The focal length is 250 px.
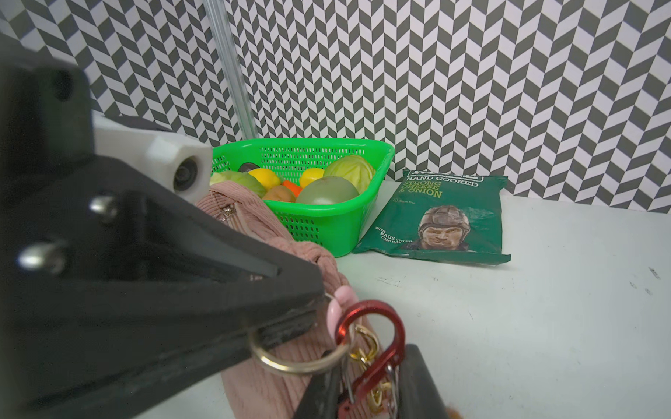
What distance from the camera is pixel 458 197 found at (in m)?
0.371

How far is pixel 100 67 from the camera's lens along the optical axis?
463 mm

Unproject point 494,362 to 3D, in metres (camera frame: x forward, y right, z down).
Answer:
(0.208, 0.140, 0.126)

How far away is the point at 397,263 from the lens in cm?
32.0

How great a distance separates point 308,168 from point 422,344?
1.245 ft

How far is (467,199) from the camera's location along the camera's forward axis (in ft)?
1.204

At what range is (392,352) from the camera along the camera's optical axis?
76 millimetres

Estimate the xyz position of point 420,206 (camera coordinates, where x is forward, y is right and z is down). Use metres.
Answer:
(0.370, 0.130, -0.004)

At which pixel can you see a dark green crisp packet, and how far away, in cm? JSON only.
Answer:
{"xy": [446, 222], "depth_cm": 33.5}

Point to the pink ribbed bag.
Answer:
(264, 387)

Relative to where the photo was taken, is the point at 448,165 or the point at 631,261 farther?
the point at 448,165

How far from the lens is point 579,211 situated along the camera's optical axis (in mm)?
378

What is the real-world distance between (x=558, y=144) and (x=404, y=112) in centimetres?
25.7

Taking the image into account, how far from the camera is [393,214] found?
37.1 cm

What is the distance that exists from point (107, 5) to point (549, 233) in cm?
80.0

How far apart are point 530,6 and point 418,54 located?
15.8 centimetres

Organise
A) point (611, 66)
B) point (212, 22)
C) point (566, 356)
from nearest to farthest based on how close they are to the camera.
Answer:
1. point (566, 356)
2. point (611, 66)
3. point (212, 22)

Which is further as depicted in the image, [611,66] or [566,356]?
[611,66]

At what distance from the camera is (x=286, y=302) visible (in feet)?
0.257
